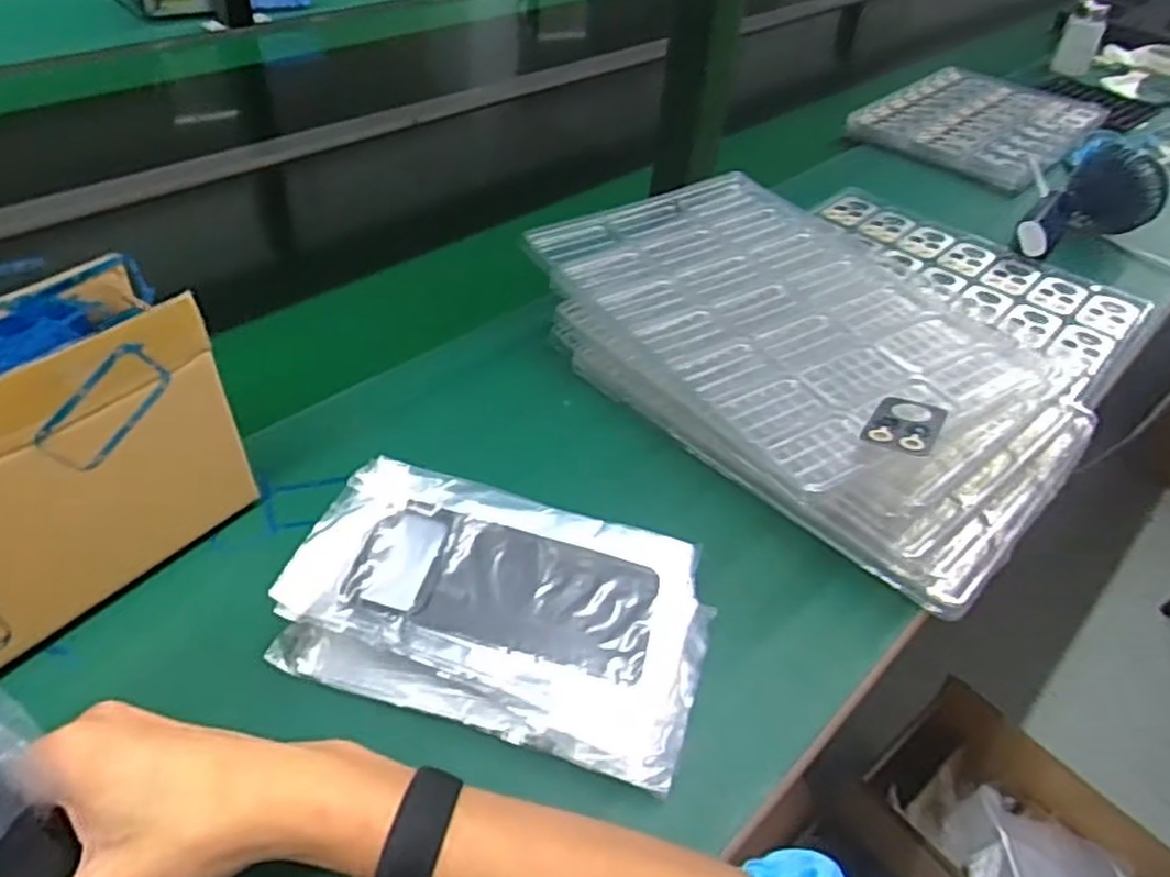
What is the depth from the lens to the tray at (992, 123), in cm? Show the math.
Opposite edges: (845, 137), (1106, 111)
Physical size across the view ≈ 33.1 cm
Size in the image = √((1106 − 845)² + (137 − 111)²) = 262 px
Focal length ≈ 810 px
Distance from the camera = focal length × physical size / size in the image = 810 × 33.1 / 262 = 102.3 cm
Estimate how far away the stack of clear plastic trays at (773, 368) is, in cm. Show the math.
Opposite edges: (531, 231), (1011, 552)
Physical size across the view ≈ 42.1 cm
Size in the image = √((1011 − 531)² + (552 − 231)²) = 577 px
Distance from the camera = focal length × physical size / size in the image = 810 × 42.1 / 577 = 59.1 cm
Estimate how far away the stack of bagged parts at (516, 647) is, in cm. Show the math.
Opposite edges: (286, 564), (695, 698)
Physical size across the view ≈ 22.9 cm
Size in the image = √((695 − 286)² + (698 − 564)²) = 430 px
Distance from the camera = focal length × physical size / size in the image = 810 × 22.9 / 430 = 43.1 cm
